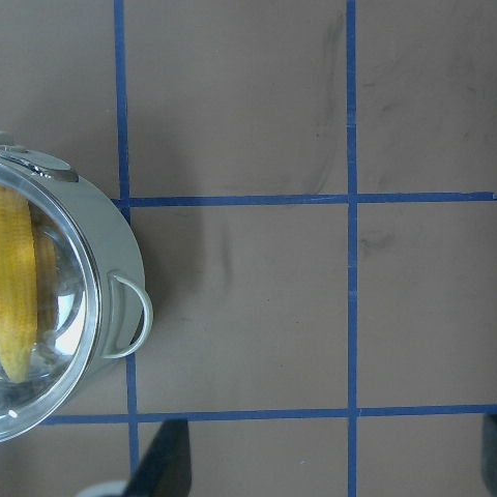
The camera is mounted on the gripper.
Which way is the corn at <0, 230> from the hand, and how far along each of the hand's axes?
left 0.273 meters; up 0.050 meters; forward 0.266 meters
Is the pot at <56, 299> leftward or rightward of the gripper?
left
What forward advance puts the fingertips level with the pot?
0.295 meters
